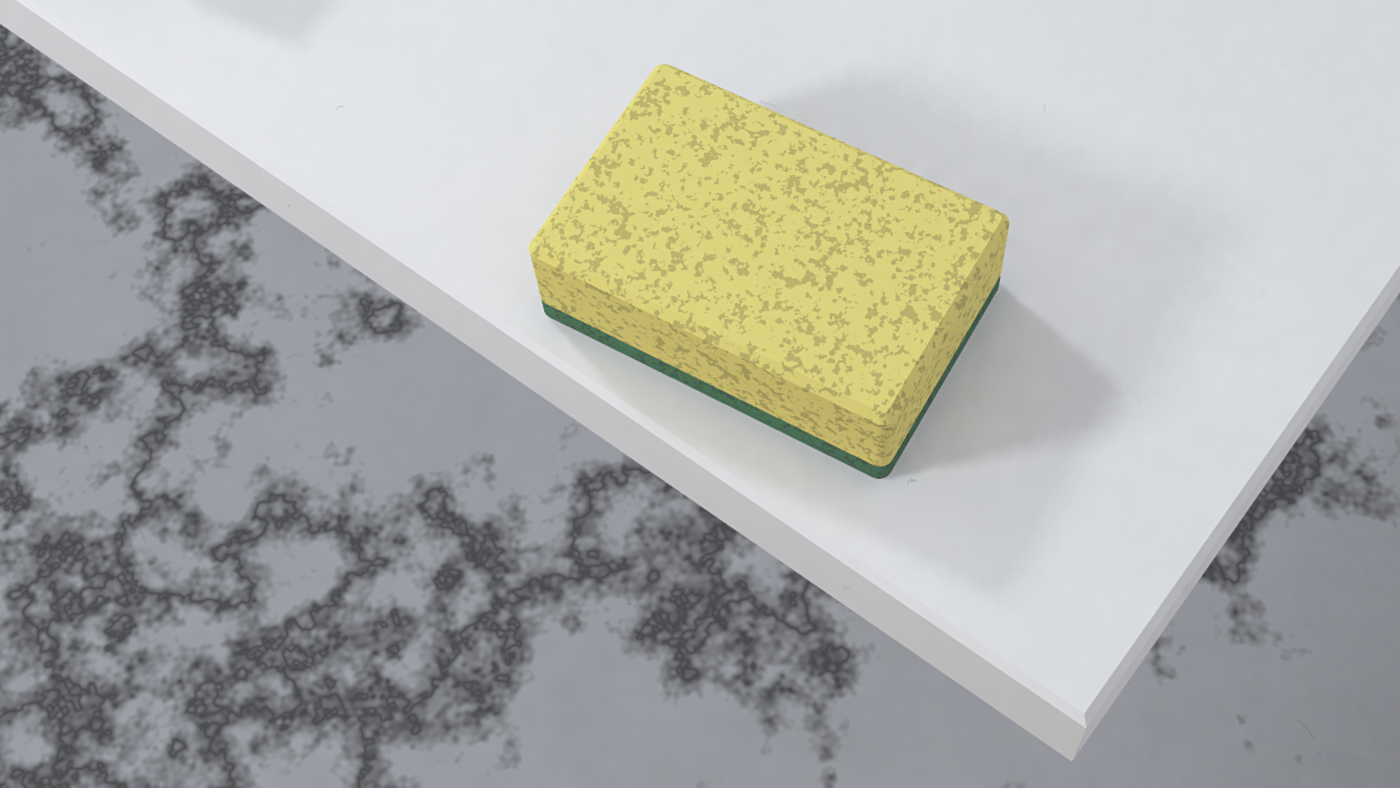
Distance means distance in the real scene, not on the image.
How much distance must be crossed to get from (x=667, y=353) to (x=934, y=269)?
0.066m

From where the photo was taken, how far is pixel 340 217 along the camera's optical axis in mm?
499

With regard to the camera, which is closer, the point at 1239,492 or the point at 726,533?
the point at 1239,492

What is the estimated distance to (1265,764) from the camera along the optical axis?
1194 millimetres

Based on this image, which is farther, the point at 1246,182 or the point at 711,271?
the point at 1246,182

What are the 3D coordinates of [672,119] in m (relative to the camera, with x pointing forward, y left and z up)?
(0.467, 0.007, 0.067)

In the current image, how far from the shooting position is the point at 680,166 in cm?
46.1

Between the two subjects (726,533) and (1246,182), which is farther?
(726,533)

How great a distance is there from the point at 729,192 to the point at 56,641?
0.948 m

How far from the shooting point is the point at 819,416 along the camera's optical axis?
1.451 feet

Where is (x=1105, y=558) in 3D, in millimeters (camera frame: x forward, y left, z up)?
(444, -93, -38)

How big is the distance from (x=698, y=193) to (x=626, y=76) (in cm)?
7.0

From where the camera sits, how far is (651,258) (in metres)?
0.449

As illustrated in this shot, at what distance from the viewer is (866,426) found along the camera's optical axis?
43.3 cm

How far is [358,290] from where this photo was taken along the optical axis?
1385mm

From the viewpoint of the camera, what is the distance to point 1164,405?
0.461m

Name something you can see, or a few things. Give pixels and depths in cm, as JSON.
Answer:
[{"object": "sponge", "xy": [770, 267], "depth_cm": 44.7}]

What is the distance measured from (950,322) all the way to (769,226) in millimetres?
48
